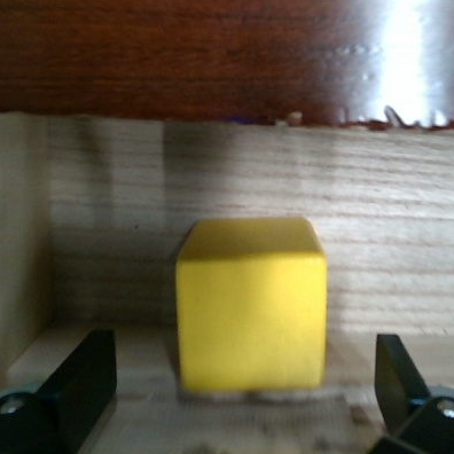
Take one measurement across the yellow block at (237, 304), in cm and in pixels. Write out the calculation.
Physical size ≈ 4.8 cm
Opposite edges: (177, 304), (326, 304)
Size in pixels = 326 - 177 = 149 px
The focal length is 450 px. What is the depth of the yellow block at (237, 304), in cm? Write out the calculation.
Depth = focal length × physical size / size in pixels = 450 × 4.8 / 149 = 14.5 cm
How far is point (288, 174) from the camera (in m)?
0.184
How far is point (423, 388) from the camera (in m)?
0.115
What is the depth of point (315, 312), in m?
0.146
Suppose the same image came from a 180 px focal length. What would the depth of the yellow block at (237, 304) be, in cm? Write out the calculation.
Depth = focal length × physical size / size in pixels = 180 × 4.8 / 149 = 5.8 cm
